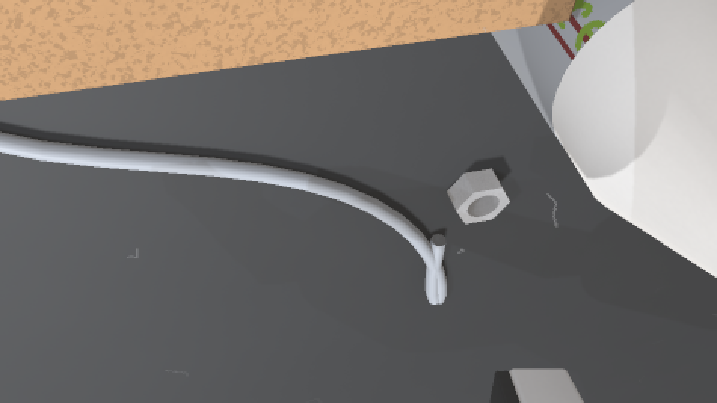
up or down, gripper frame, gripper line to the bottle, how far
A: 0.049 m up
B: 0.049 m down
A
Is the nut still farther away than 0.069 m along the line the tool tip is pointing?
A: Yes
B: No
A
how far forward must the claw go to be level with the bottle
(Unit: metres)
0.010 m
